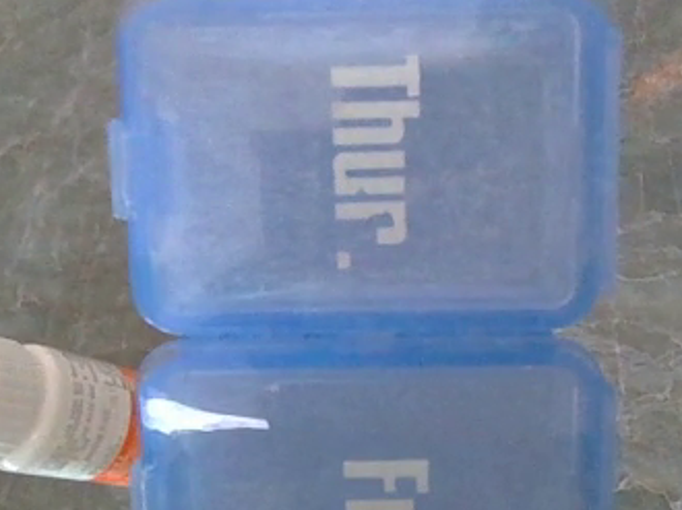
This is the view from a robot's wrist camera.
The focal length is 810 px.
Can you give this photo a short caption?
Weekly pill organizer beside a bottle
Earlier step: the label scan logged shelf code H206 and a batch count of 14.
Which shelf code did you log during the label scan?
H206
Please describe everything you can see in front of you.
Two translucent blue compartments with closed lids and white lettering sit on a mottled grey surface. The full one reads "Thur." sideways, and the other is cut off by the bottom edge of the view. At the left, a bottle with a white cap and some orange showing lies next to them.
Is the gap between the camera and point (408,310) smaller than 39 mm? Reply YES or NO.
NO
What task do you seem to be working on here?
Sorting or handling medication
